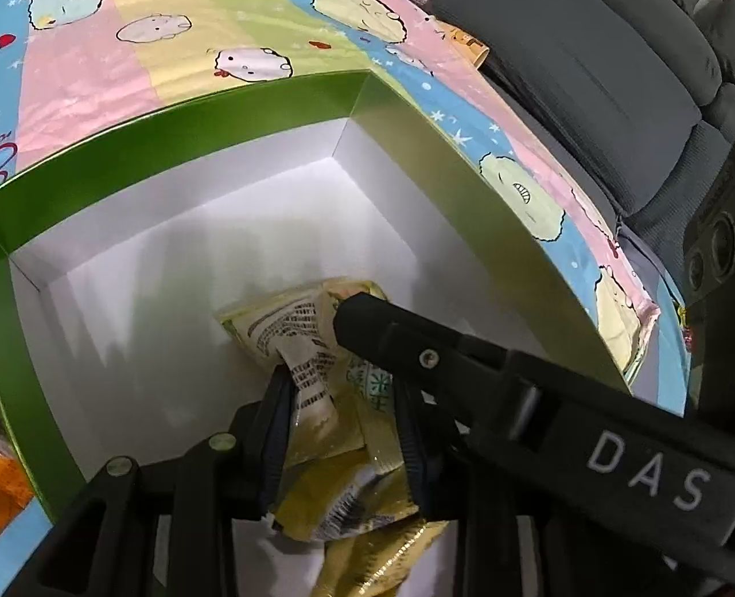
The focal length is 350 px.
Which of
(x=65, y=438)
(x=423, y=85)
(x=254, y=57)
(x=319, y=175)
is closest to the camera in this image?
(x=65, y=438)

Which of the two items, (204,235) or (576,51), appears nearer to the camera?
(204,235)

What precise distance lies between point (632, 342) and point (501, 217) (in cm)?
33.8

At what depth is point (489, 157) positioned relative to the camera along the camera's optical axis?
334 mm

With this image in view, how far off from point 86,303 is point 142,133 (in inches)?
3.33

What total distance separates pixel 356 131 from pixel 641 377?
41.7 cm

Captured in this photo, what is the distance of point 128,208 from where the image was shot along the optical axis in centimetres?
13.0

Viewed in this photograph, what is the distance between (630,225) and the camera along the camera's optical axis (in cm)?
56.4

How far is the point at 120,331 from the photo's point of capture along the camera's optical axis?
0.13m

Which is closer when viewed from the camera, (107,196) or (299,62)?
(107,196)

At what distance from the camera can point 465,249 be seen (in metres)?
0.18

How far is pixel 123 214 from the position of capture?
13.0 cm

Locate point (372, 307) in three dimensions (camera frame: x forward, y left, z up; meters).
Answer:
(0.103, -0.002, -0.003)

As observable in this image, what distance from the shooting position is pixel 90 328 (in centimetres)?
12.5

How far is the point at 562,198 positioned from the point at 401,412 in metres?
0.41

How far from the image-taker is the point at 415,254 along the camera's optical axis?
0.21 metres

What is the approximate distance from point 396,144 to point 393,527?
0.18m

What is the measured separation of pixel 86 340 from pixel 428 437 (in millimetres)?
149

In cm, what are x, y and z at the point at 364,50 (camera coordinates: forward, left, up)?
(33.6, 0.0, 28.8)

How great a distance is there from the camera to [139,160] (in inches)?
4.53

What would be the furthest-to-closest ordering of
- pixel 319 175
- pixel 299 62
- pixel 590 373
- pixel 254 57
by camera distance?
pixel 299 62 → pixel 254 57 → pixel 319 175 → pixel 590 373

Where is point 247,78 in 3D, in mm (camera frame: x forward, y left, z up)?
(236, 96, 181)

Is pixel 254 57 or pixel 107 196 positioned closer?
pixel 107 196
